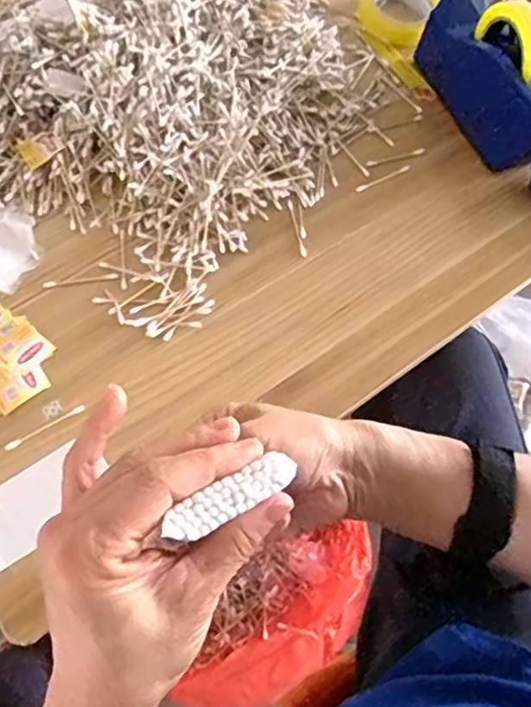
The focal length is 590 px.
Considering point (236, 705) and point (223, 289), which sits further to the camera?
point (236, 705)

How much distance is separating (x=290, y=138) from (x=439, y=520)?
0.51 m

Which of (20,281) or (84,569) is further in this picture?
(20,281)

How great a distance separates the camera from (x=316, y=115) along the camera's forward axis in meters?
0.73

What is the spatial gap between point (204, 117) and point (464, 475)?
0.51 meters

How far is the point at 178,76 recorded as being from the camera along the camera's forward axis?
675mm

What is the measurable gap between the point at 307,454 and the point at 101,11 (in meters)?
0.63

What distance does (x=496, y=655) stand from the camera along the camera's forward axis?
17.25 inches

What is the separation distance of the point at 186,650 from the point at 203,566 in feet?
0.11

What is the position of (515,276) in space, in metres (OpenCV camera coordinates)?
(0.284, -0.087, 0.665)

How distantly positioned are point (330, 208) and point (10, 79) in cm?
39.2

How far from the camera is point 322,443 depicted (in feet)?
1.05

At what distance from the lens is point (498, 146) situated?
0.71 metres

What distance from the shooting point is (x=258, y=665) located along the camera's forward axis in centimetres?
84.8

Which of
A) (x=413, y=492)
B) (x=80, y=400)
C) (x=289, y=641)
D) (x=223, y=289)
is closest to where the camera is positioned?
(x=413, y=492)

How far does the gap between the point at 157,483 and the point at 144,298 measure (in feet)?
1.35

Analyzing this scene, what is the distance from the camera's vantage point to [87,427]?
280 mm

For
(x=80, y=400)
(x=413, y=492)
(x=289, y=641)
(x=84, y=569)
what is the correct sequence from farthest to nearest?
1. (x=289, y=641)
2. (x=80, y=400)
3. (x=413, y=492)
4. (x=84, y=569)

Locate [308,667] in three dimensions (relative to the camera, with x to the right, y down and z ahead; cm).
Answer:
(6.3, 45.5, 85.8)

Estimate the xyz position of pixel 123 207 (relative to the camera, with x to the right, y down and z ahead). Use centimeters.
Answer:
(-15.8, -16.3, 65.9)

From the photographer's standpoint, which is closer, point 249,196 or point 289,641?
point 249,196

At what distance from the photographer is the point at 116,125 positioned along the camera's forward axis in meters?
0.66

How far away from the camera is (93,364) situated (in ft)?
1.92
